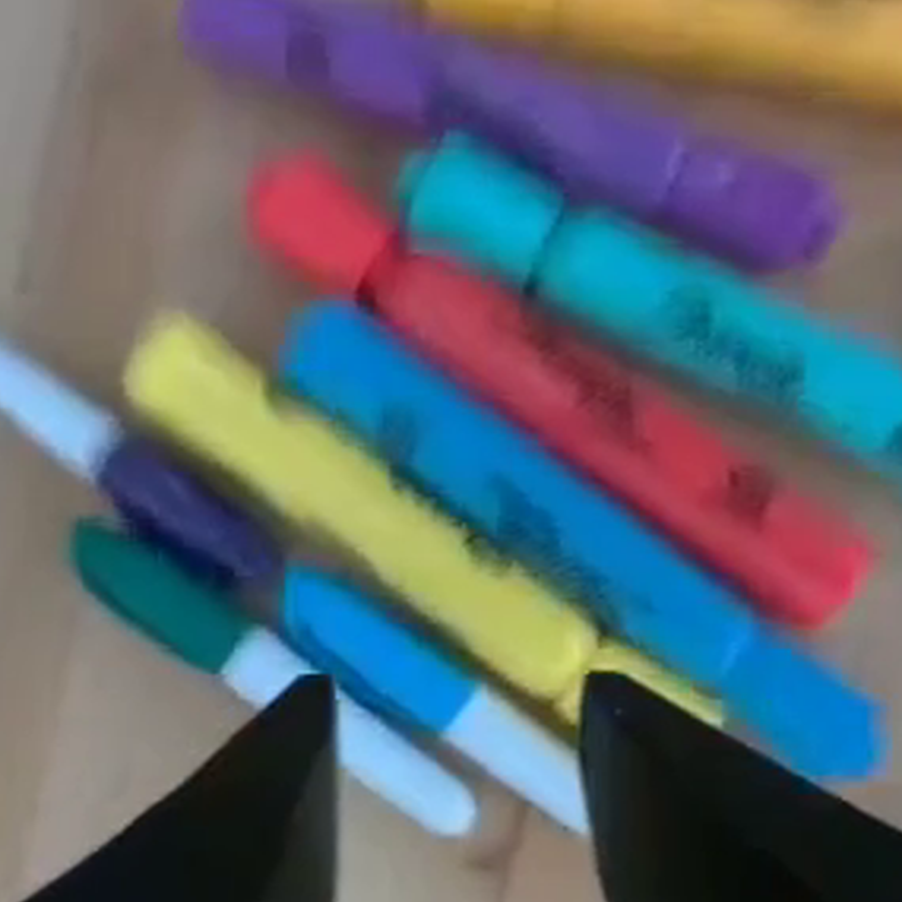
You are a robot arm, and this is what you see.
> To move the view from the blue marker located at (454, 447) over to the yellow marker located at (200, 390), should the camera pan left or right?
left
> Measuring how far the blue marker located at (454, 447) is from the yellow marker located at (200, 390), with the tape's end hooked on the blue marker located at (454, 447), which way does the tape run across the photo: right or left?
left
